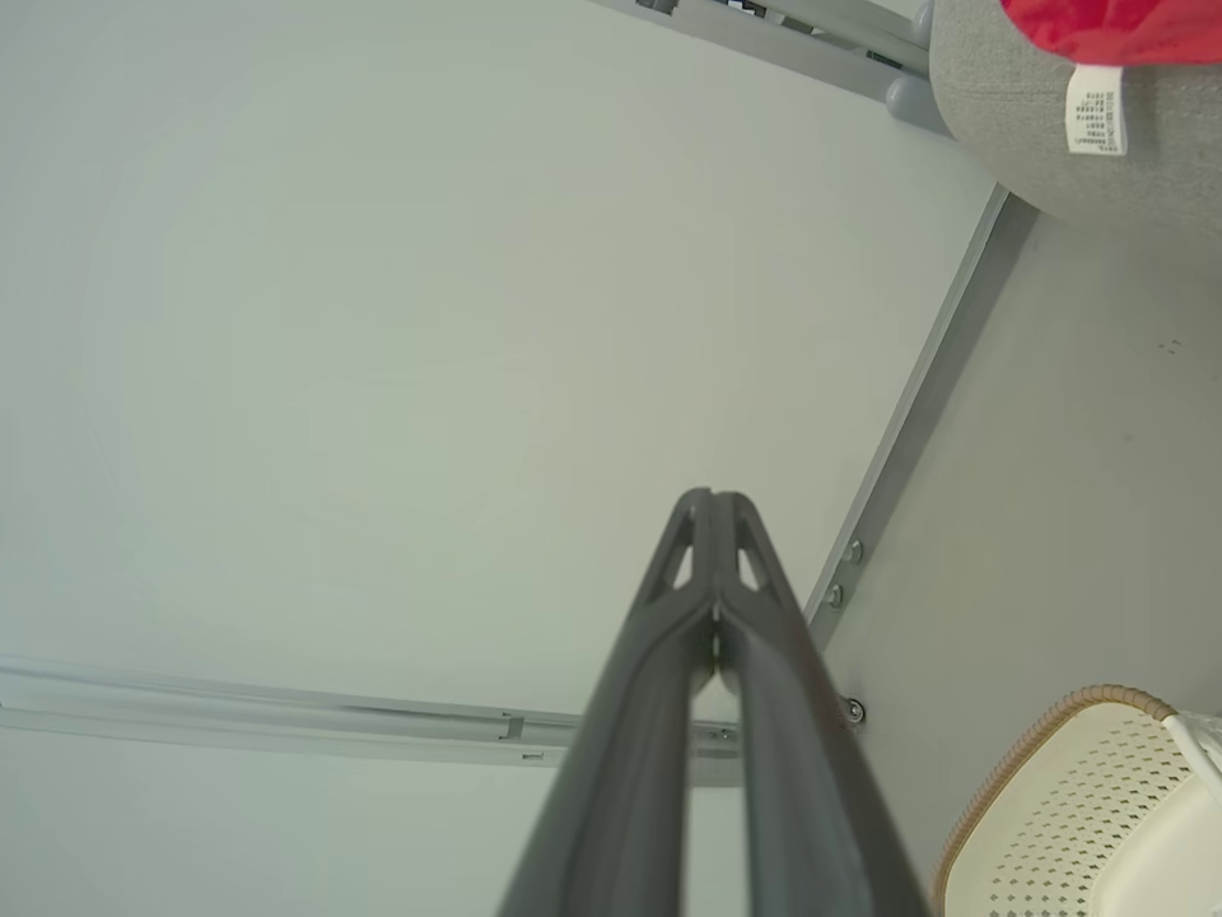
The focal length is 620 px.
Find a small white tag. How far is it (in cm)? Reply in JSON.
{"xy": [1097, 138], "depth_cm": 21.2}
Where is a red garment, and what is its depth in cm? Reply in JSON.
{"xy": [1120, 33], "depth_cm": 18.5}
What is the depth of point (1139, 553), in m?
0.503
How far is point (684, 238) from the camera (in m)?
0.654
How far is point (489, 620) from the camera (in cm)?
86.9
